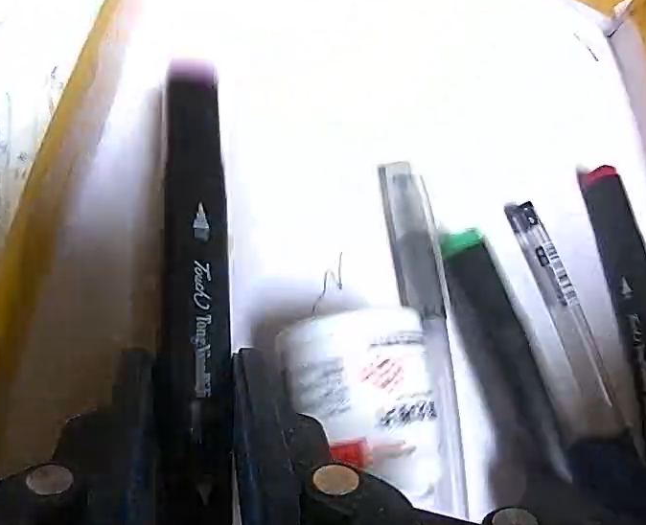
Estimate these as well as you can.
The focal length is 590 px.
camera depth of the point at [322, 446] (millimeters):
90
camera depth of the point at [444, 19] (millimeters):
214
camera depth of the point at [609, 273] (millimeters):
198
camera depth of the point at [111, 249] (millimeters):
138
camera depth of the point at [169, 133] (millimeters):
143
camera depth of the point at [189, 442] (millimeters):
108
